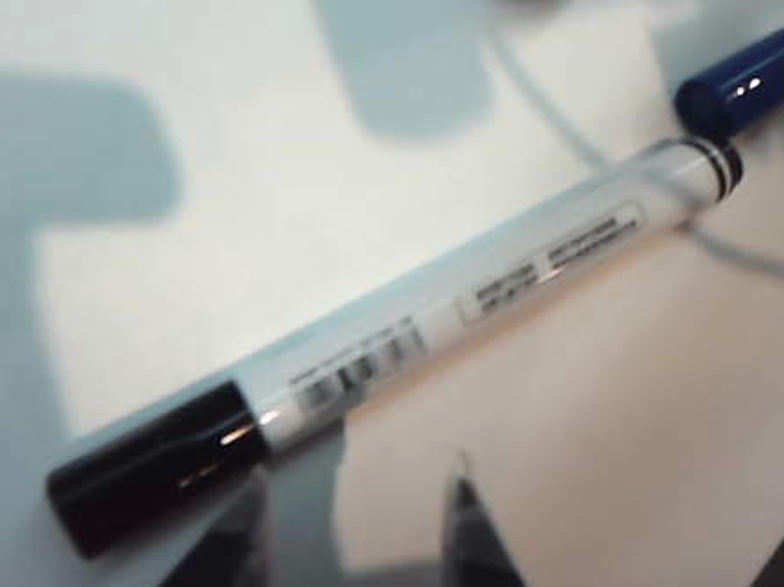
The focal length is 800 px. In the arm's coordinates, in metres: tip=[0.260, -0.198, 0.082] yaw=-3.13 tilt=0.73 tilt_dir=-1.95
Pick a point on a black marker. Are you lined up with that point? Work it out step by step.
Black marker: at (388, 337)
Spot straight below the gripper: (298, 451)
Offset right in the picture ≈ 0.014 m
Offset up in the picture ≈ 0.019 m
Picture right, in the arm's axes = (cos(yaw), sin(yaw)) = (cos(-3.13), sin(-3.13)) = (-1.000, -0.012)
Picture up, in the arm's axes = (-sin(yaw), cos(yaw)) = (0.012, -1.000)
Move = offset right · picture right + offset up · picture up = 0.014 · (-1.000, -0.012) + 0.019 · (0.012, -1.000) = (-0.014, -0.019) m
Goal = tip + move = (0.260, -0.198) + (-0.014, -0.019) = (0.246, -0.217) m
Length of the move = √((-0.014)² + (-0.019)²) = 0.024 m
Lined up (within 0.02 m)? 0.024 ≥ 0.02, so no
